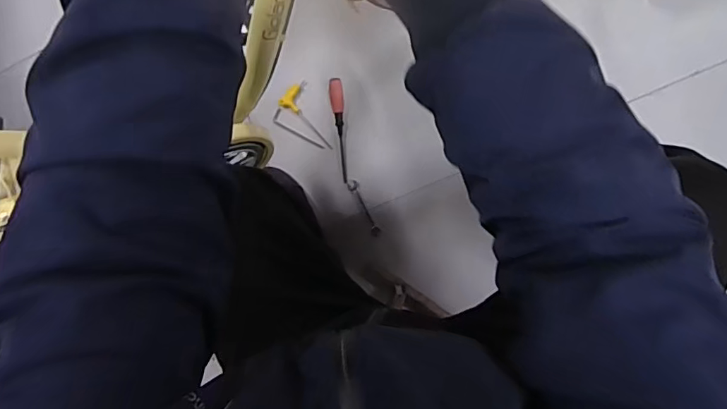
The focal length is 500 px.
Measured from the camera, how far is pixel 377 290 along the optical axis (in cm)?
96.5

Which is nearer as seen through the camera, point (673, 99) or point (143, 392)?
point (143, 392)

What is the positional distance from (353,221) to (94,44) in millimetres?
747

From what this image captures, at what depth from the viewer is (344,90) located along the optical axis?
38.07 inches

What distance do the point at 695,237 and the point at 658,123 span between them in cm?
76.5

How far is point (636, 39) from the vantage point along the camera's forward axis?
909mm

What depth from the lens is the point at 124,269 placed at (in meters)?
0.28

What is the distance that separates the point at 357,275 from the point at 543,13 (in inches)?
30.71

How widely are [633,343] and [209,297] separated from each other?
0.25 m

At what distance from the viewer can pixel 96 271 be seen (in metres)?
0.27

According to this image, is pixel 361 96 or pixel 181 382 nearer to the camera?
pixel 181 382

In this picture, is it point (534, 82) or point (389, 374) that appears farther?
point (389, 374)

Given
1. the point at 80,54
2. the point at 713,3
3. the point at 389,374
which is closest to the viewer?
the point at 80,54

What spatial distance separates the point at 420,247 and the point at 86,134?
743 mm

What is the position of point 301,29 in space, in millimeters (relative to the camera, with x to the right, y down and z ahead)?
(-120, -336, 957)

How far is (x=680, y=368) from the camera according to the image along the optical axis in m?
0.27

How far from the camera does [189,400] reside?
0.962 ft

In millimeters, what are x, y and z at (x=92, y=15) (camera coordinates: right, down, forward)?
(-143, -100, 265)

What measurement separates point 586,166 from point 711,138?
0.81 m

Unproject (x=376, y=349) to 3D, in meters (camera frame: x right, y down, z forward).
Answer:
(0.009, 0.098, 0.337)

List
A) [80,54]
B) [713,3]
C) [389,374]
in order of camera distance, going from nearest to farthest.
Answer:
1. [80,54]
2. [389,374]
3. [713,3]

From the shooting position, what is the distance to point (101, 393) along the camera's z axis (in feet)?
0.86

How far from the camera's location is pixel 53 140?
10.89 inches
